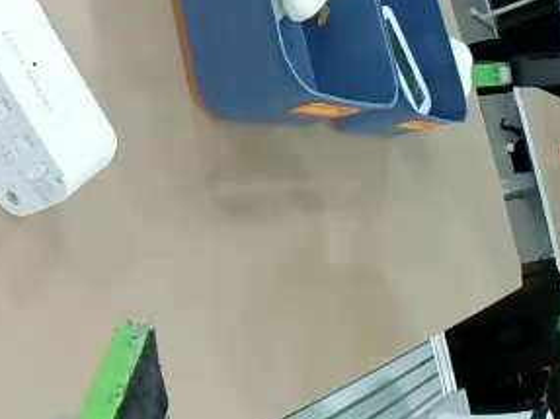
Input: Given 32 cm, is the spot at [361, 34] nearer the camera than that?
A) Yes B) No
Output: B) No
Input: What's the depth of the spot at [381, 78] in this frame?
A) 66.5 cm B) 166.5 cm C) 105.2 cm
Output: A) 66.5 cm
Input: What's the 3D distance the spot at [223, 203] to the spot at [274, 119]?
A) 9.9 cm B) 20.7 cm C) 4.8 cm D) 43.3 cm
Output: A) 9.9 cm
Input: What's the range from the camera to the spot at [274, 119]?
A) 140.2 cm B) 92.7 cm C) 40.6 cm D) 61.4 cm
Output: D) 61.4 cm
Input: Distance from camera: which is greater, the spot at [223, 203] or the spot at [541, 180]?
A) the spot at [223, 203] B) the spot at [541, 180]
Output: B) the spot at [541, 180]
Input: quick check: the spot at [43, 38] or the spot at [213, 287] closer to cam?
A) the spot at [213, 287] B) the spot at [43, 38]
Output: B) the spot at [43, 38]
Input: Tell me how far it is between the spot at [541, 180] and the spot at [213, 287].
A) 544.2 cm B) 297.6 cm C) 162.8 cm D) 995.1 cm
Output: C) 162.8 cm
